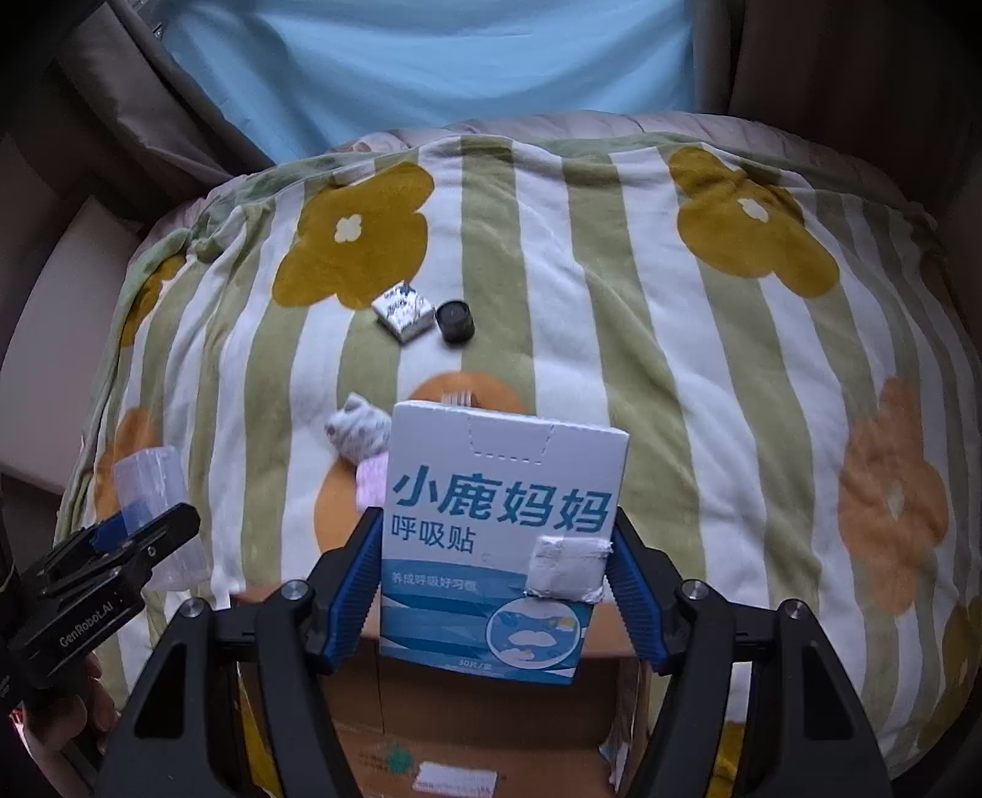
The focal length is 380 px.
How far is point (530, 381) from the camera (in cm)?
35.8
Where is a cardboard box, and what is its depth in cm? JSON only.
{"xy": [491, 724], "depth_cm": 26.0}
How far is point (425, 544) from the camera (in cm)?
10.1
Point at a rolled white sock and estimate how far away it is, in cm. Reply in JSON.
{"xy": [359, 429], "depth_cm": 33.4}
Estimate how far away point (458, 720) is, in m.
0.266
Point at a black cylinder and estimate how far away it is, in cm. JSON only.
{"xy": [455, 321], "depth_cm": 36.4}
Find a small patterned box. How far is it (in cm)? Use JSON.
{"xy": [403, 310], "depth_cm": 38.1}
